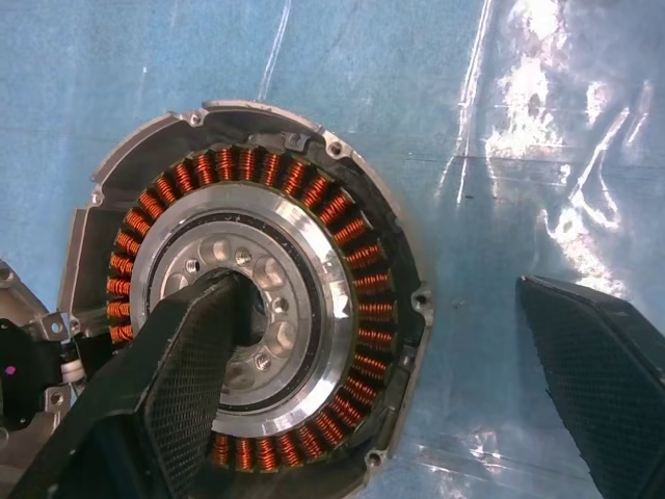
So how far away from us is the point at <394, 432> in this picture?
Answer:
It's 8.8 cm away.
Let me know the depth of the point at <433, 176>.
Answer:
10.7 cm or so.
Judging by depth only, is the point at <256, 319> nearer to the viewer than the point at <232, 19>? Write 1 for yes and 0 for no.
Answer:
1
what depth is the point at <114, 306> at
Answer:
Approximately 10.9 cm.
